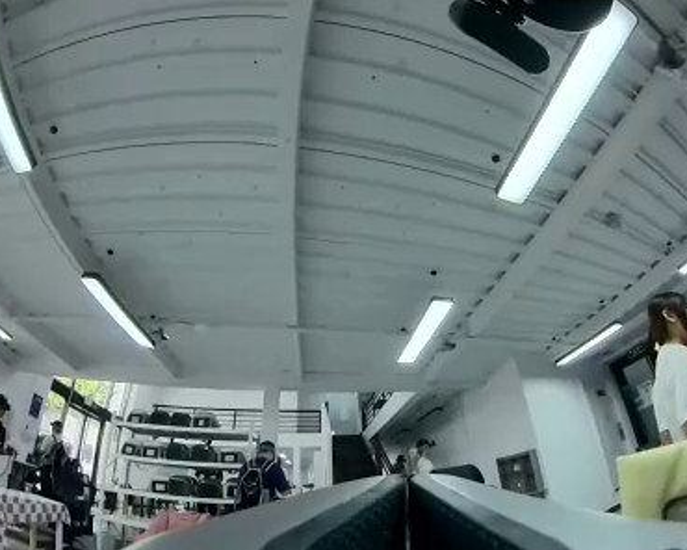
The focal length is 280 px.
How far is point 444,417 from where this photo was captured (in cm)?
491.4

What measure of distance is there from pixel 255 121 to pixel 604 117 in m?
2.159

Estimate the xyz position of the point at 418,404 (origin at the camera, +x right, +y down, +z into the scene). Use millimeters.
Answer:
(1369, 2408, 4749)

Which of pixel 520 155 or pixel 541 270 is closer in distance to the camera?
pixel 520 155

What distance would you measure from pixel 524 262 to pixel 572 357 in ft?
6.739

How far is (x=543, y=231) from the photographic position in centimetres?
201.3

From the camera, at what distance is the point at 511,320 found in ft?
10.112

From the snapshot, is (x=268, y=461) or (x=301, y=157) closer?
(x=301, y=157)

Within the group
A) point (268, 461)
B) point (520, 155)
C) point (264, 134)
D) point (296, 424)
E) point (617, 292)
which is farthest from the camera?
point (296, 424)

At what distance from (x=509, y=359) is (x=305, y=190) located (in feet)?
12.202

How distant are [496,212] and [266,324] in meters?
2.459

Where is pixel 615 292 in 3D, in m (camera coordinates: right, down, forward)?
(3.403, 0.040, 2.583)

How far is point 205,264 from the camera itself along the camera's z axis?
246.0 cm

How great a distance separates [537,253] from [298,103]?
6.823ft

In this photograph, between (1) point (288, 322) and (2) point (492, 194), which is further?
(1) point (288, 322)

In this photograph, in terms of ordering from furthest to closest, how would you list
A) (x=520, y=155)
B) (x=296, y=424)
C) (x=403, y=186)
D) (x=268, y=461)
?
(x=296, y=424)
(x=268, y=461)
(x=403, y=186)
(x=520, y=155)

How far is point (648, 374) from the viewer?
2.978 meters

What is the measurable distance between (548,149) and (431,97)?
69.5 centimetres

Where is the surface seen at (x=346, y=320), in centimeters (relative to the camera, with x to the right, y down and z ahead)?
(2.3, 49.8, 310.9)

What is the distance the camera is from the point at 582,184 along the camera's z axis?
163.2 centimetres

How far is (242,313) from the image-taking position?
9.779ft

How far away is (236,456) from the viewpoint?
291.8cm

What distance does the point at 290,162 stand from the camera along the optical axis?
1.615 meters
